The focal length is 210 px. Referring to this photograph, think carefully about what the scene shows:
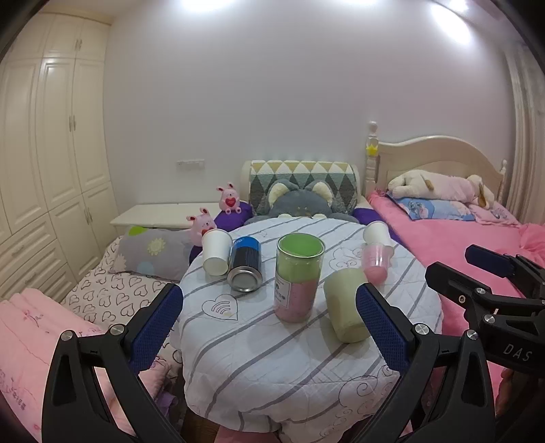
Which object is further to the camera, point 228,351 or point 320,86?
point 320,86

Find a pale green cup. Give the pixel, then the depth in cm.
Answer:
[345, 314], 25.9 cm

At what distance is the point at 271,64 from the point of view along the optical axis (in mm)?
1086

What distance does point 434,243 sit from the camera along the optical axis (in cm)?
74.7

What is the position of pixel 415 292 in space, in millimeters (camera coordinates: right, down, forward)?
(299, 138, 332)

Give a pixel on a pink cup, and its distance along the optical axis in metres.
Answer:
(375, 262), 0.359 metres

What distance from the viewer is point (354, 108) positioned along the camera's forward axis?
1.147 meters

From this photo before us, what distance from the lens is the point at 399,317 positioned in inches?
2.86

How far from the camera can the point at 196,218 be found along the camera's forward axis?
774 millimetres

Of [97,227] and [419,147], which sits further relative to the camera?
[97,227]

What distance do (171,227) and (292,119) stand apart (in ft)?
3.459

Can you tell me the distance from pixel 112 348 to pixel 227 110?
1.473m

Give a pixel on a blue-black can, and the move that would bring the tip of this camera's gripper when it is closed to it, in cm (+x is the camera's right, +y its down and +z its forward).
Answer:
(245,269), offset (-3.8, 4.5, 23.2)

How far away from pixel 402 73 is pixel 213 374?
1782 millimetres

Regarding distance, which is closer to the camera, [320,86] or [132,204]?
[320,86]

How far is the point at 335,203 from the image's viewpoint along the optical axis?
1.164 m

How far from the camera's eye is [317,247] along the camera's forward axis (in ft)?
0.958

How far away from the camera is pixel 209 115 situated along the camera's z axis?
1.285m

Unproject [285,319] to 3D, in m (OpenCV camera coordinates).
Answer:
(0.029, 0.155, 0.316)

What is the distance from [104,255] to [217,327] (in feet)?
4.677

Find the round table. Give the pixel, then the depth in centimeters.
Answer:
(273, 368), 23.5 centimeters
